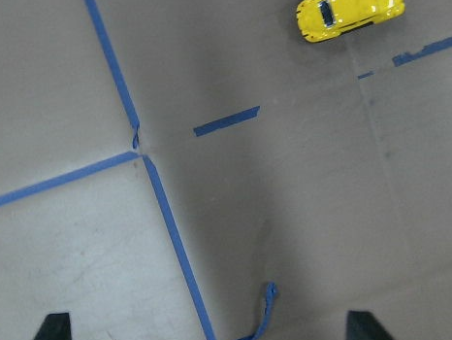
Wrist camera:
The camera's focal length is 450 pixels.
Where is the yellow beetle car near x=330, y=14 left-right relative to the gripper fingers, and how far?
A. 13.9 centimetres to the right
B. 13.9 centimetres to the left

A. 13.9 centimetres to the right

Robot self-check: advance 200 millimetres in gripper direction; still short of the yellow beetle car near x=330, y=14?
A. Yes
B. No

A. Yes

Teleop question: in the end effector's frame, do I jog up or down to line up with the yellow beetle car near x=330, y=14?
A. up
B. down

A. up

